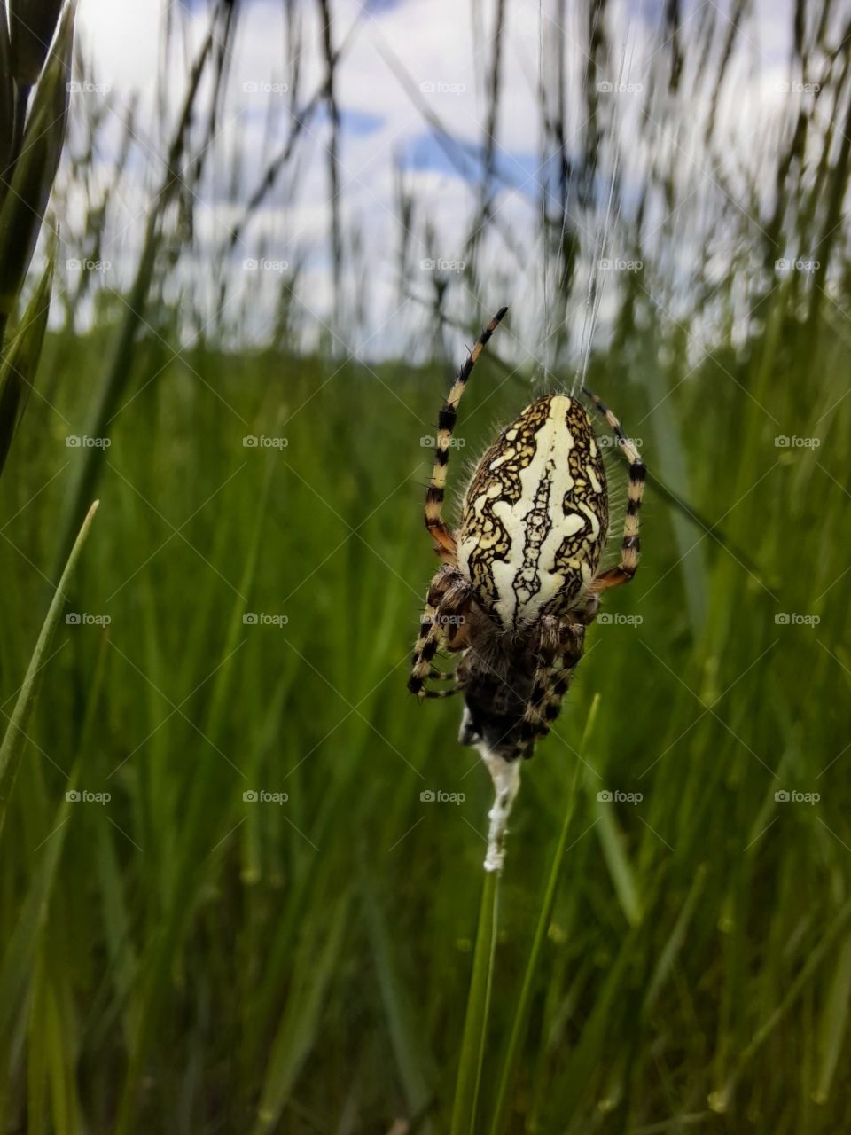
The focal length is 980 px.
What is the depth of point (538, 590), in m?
0.053
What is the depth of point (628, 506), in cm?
6.6
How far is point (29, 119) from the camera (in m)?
0.040
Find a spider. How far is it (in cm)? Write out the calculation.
Pixel: (519, 567)
Edge pixels: (489, 750), (506, 308)
Size in the image = √((506 - 489)² + (750 - 308)²) = 442 px
Physical size ≈ 2.5 cm
Depth = focal length · physical size / size in the image = 980 · 2.5 / 442 = 5.5 cm
